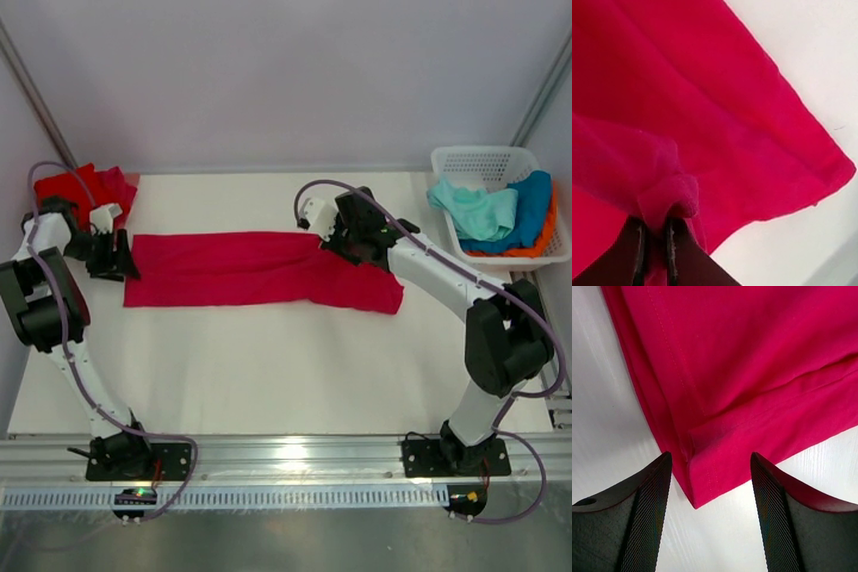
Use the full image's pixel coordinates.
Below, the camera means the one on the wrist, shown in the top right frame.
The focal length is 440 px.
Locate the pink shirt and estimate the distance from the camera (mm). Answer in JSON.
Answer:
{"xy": [583, 63], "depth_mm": 229}

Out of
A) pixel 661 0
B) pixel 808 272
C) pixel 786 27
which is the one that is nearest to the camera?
pixel 661 0

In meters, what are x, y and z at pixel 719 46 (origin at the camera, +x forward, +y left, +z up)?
(0.264, -0.002, 0.056)

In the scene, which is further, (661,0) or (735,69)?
(735,69)

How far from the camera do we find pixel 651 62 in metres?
0.24

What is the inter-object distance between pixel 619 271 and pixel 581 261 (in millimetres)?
159

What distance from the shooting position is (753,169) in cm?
28.5

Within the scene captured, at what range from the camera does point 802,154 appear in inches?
12.12

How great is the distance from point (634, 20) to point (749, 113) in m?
0.09

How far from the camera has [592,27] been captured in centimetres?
22.5

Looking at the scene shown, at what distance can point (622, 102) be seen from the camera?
24.2 centimetres

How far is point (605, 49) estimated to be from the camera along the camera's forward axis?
231 millimetres

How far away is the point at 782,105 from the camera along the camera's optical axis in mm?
296

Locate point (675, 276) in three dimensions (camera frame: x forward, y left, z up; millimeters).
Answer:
(88, 8, -27)

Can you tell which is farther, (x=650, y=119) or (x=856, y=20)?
(x=856, y=20)

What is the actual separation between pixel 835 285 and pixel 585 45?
0.943 ft

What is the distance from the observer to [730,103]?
276 mm

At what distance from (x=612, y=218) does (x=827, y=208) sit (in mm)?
187
